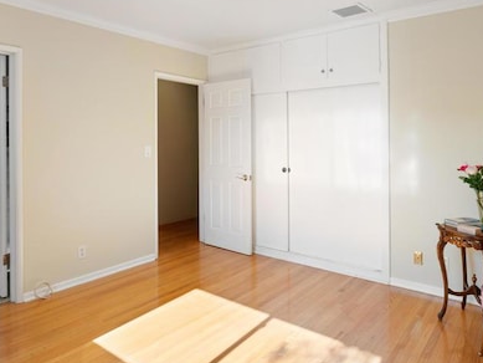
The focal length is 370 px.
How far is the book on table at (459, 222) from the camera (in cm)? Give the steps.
Edges: (444, 223), (480, 221)
Real size ≈ 27.1 cm
Size in pixels = √((480 - 444)² + (223 - 221)²) = 36 px
Distance = focal length × real size / size in pixels = 370 × 27.1 / 36 = 278.5 cm
